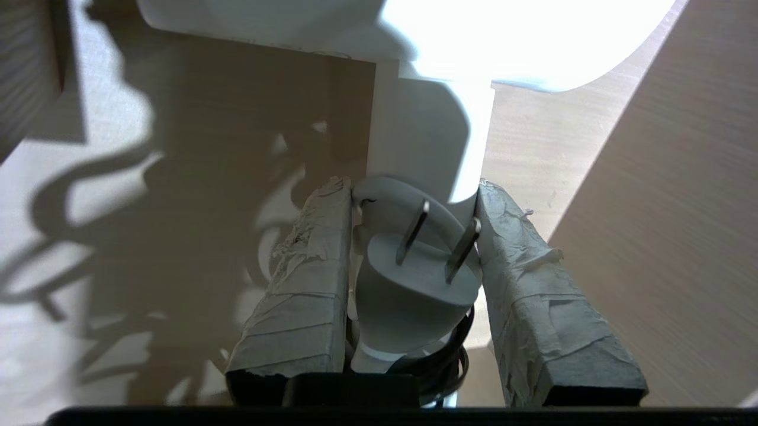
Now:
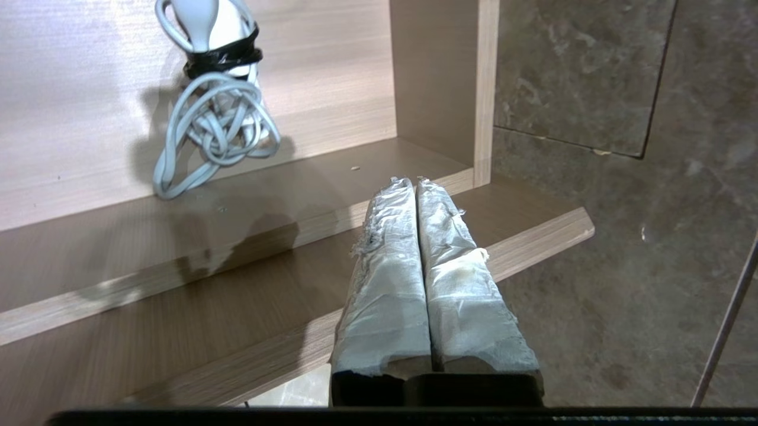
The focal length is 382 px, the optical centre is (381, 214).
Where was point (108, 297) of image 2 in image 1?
out of view
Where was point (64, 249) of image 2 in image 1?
out of view
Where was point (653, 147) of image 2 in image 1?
out of view
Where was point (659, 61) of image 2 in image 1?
out of view
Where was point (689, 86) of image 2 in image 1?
out of view
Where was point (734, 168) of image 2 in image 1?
out of view
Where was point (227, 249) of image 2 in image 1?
out of view
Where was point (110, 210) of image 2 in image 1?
out of view
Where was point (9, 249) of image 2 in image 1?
out of view
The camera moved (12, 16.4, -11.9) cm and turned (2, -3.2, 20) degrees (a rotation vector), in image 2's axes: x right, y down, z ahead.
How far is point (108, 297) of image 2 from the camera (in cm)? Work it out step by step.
In image 1: out of view, so can't triangulate
Estimated depth: about 19.8 cm
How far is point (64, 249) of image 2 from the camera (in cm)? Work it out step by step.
In image 1: out of view, so can't triangulate
Estimated depth: about 22.8 cm
